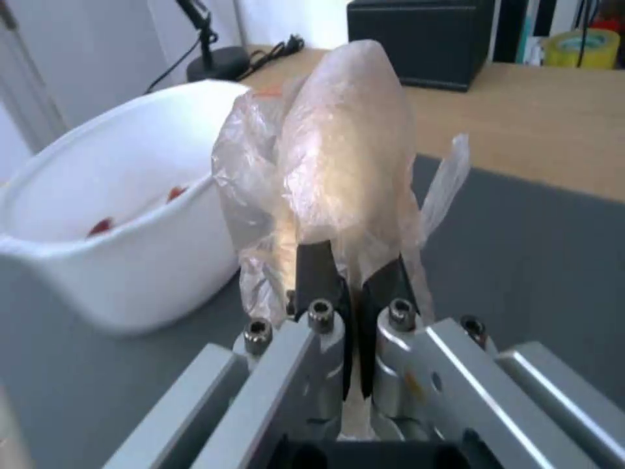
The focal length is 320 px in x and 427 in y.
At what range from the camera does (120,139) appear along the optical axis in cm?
37.0

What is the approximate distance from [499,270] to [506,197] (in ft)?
0.265

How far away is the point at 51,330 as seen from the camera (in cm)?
29.5

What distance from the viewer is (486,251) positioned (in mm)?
279

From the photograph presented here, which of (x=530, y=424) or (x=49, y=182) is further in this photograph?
(x=49, y=182)

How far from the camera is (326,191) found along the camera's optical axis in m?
0.116

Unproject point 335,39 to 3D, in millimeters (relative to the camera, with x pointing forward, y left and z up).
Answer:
(714, -51, 328)

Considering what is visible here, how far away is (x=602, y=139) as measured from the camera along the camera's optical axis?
353 millimetres

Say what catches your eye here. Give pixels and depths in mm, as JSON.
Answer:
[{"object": "wrapped ball", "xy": [338, 157], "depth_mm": 117}]

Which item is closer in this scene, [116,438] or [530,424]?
[530,424]

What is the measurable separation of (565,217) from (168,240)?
1.120ft

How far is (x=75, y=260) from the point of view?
21.2 cm

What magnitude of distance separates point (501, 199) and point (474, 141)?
0.094 m

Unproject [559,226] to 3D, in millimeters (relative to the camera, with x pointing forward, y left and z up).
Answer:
(284, -223, 5)

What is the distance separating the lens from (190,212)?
8.90 inches

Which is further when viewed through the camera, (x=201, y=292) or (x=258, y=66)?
(x=258, y=66)

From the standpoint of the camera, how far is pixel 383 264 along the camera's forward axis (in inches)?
4.50

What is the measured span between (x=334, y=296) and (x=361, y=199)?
0.098 feet
